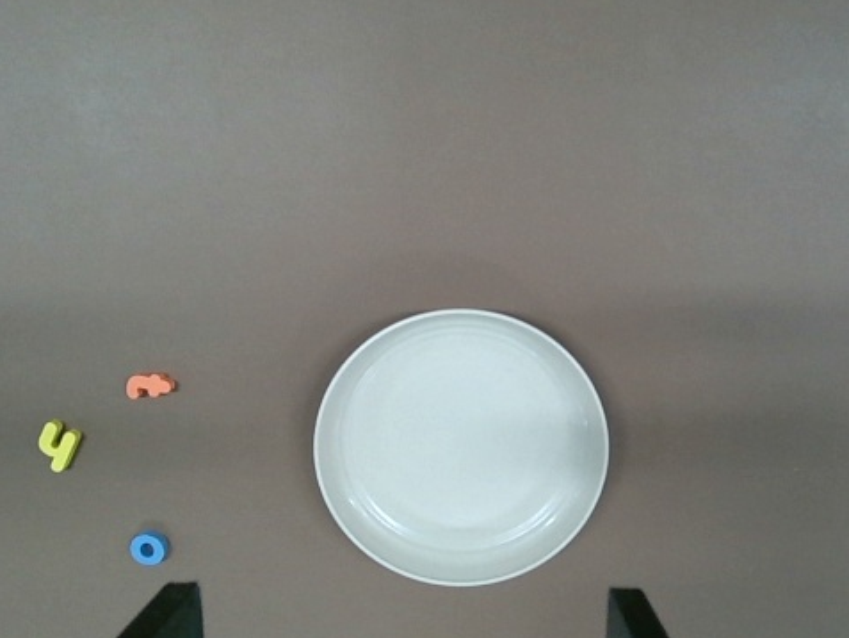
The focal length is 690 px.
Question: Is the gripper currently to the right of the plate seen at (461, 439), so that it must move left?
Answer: No.

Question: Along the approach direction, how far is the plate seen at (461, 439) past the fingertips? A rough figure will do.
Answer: Approximately 32 cm.

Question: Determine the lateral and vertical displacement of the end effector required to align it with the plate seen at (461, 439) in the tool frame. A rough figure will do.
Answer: Right: 2 cm, then down: 4 cm.

